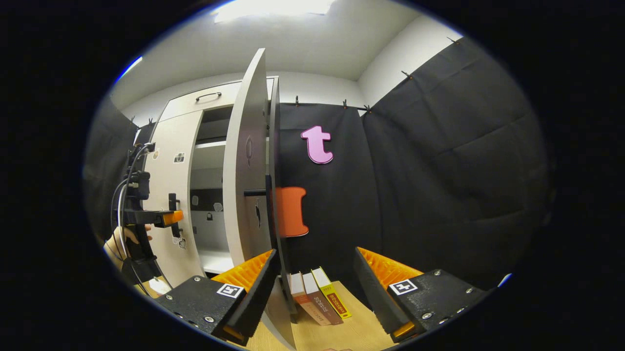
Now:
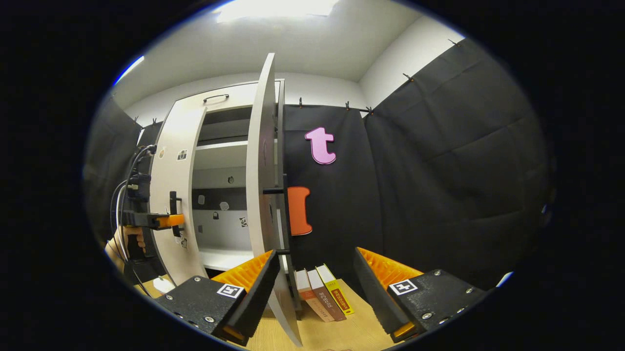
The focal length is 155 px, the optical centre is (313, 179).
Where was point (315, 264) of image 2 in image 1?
[311, 267]
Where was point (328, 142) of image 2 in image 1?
[325, 141]
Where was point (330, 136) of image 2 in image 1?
[327, 135]
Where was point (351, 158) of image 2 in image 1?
[348, 157]
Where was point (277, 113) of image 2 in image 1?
[269, 112]
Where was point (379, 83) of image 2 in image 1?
[377, 81]
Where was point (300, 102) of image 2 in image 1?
[296, 101]
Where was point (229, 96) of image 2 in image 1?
[221, 94]
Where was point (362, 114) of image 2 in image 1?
[360, 112]
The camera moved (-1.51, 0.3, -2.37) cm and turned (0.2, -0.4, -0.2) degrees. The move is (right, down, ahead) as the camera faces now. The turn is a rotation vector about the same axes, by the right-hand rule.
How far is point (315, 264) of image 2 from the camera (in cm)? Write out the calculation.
In image 1: (311, 267)
Lens distortion: too large to triangulate
Depth by eye ≈ 80.7 cm
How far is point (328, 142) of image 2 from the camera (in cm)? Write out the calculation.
In image 1: (325, 141)
Lens distortion: small
With the camera's turn undone = (325, 141) rotated by (-0.2, 0.4, 0.2) degrees = (326, 142)
Parallax in x = 326 - 328 = -2 px, too small to triangulate
Depth by eye ≈ 103.3 cm
